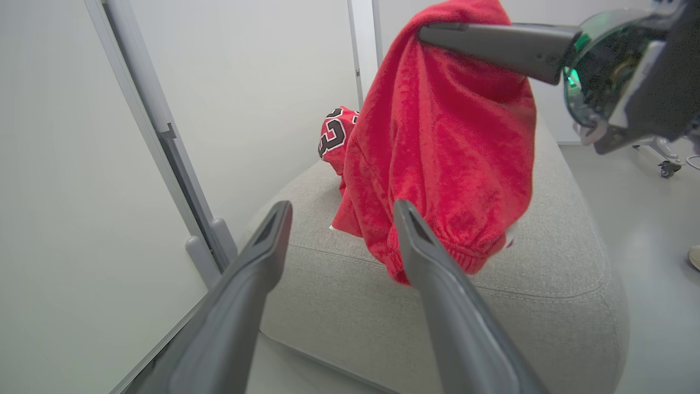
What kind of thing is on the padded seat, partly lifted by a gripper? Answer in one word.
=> Clothing
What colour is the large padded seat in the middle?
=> Light grey
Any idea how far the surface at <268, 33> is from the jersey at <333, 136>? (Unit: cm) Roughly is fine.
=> Around 62cm, point to point.
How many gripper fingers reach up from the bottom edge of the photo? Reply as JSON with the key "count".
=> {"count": 2}
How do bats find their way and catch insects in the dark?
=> Most insect-eating bats use echolocation, making high-pitched calls and listening for the echoes.
